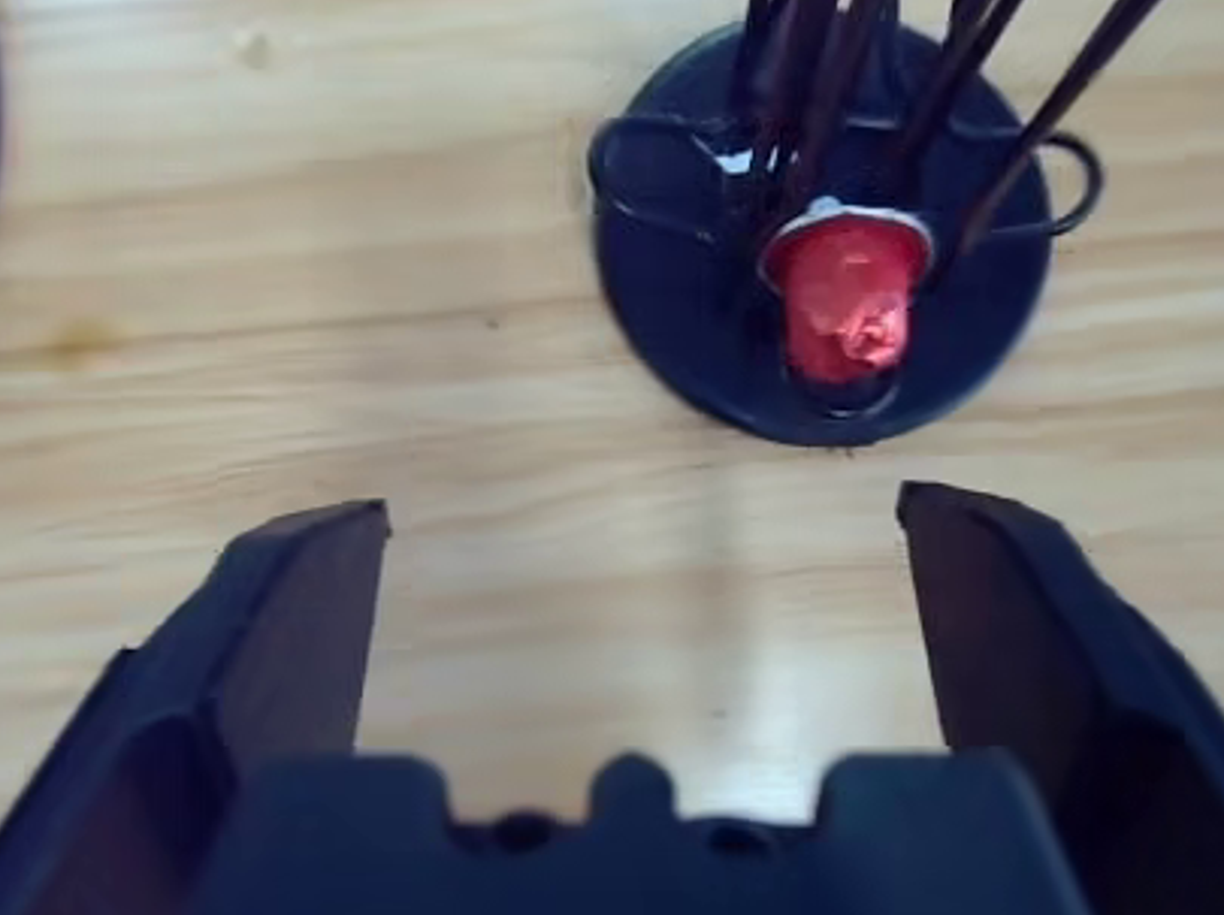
1. Teleop here, how wide is the red capsule so I can set the jaws in cm?
3.1 cm
2. i need the depth for the red capsule
(Unit: cm)
18.1 cm
3. Roughly how far is the red capsule @ [847, 303] from the black capsule stand @ [681, 357] in the actual scene in cm?
4.8 cm
4. Estimate how far from the lens the black capsule stand is. (Unit: cm)
21.7 cm
